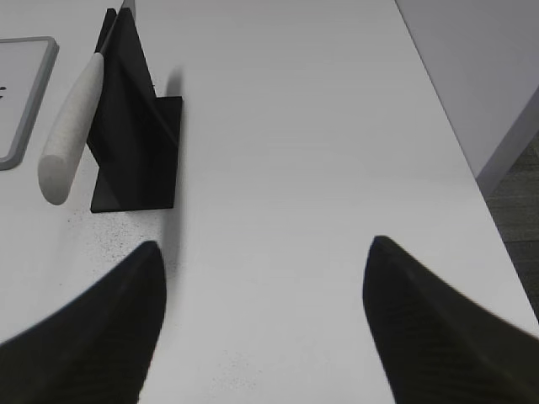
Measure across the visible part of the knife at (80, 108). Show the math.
Real size ≈ 2.1 cm
Opposite edges: (64, 103), (94, 113)
Size in pixels = √((94 - 64)² + (113 - 103)²) = 32 px
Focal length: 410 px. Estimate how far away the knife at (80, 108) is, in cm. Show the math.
Depth = focal length · real size / size in pixels = 410 · 2.1 / 32 = 26.9 cm
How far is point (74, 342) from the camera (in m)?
0.072
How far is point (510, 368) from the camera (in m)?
0.062
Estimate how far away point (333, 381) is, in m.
0.306
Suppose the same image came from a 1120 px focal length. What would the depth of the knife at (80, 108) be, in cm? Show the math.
Depth = focal length · real size / size in pixels = 1120 · 2.1 / 32 = 73.5 cm
